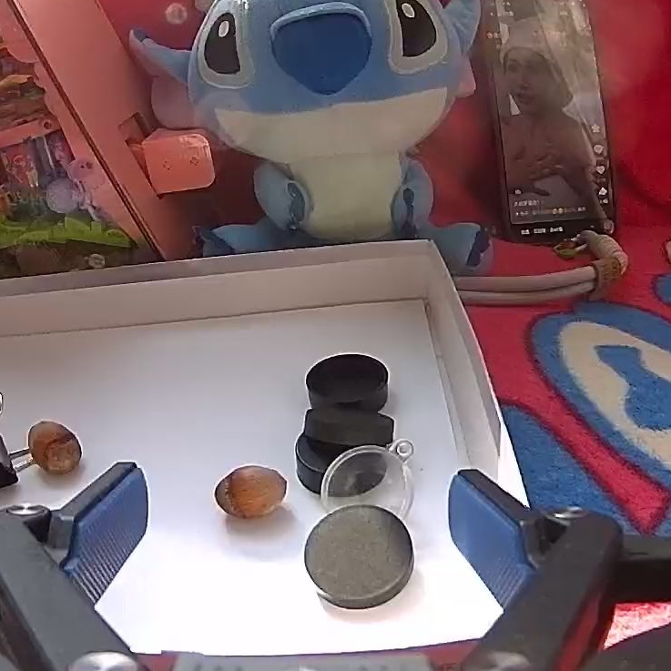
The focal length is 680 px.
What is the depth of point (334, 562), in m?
0.195
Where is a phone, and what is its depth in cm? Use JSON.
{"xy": [537, 42], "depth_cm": 38.9}
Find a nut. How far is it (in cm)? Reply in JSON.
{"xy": [249, 490], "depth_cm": 22.2}
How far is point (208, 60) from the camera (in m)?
0.335
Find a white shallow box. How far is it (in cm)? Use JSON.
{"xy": [173, 367], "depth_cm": 31.6}
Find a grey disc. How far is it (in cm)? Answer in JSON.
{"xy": [360, 548], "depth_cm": 19.6}
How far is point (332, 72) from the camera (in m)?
0.310
